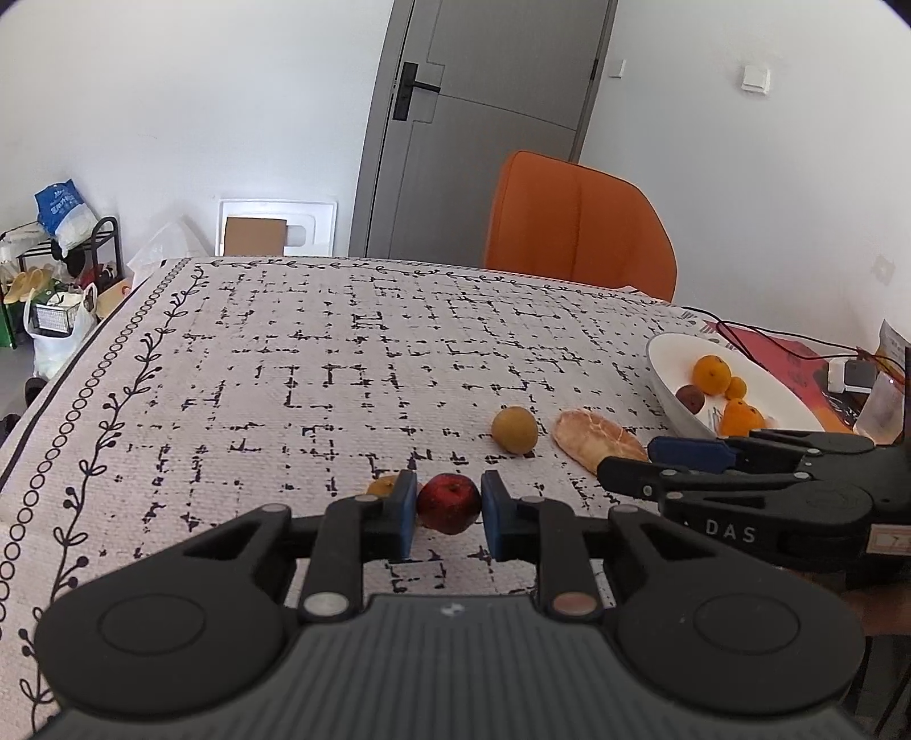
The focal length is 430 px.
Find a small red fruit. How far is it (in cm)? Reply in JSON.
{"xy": [447, 502], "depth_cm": 12.5}
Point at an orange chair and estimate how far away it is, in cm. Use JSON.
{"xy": [578, 225], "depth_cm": 79.9}
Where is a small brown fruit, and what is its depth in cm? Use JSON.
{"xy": [514, 432], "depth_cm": 23.2}
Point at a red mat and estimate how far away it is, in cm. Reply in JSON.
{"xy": [767, 354], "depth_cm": 54.3}
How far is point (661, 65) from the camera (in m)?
1.046
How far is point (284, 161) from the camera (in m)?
1.335
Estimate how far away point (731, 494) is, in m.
0.131
